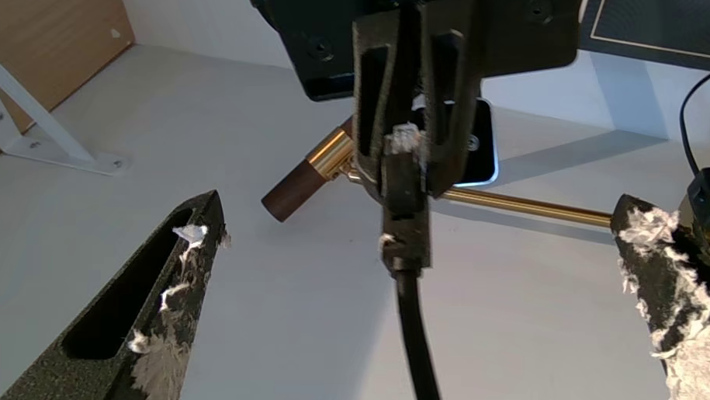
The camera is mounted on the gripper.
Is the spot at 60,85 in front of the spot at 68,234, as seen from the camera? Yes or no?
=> no
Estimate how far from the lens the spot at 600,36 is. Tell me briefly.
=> Maybe 12.4 inches.
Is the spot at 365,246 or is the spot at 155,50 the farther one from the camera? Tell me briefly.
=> The spot at 155,50, I'd say.
